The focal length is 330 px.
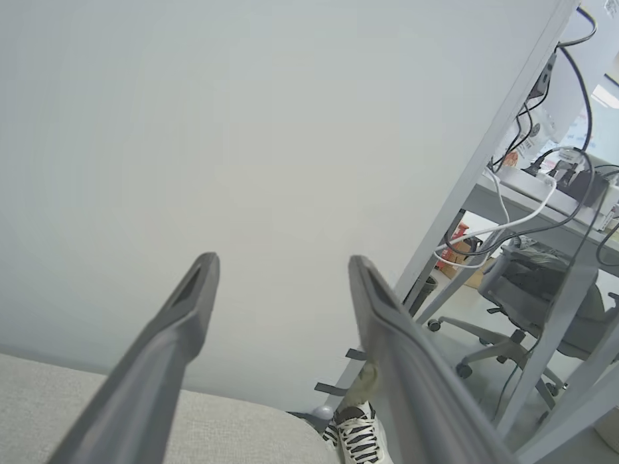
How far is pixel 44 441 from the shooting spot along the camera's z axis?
25.9 centimetres

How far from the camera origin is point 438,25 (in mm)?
370

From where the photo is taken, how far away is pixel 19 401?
0.28 meters

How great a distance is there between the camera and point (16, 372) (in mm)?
305

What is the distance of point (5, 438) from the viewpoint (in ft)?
0.80
